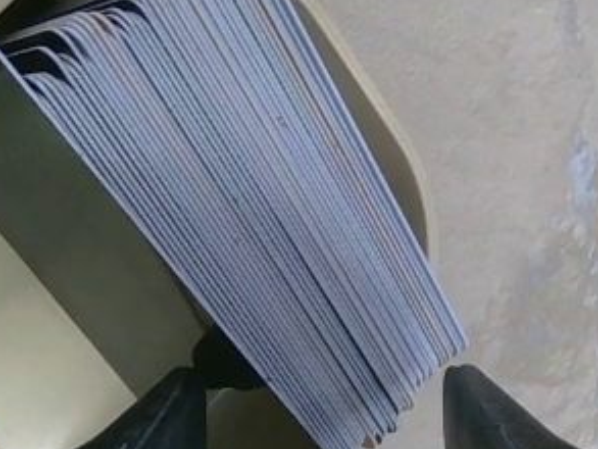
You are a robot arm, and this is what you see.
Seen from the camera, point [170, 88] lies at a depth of 12.4 centimetres.
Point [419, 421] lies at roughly 24.0 centimetres from the camera.
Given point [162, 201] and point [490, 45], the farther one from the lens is point [490, 45].
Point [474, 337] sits 24.7 centimetres from the camera.
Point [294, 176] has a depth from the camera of 13.6 centimetres.
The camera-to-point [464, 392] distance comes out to 12.5 centimetres.
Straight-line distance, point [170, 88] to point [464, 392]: 5.9 centimetres.
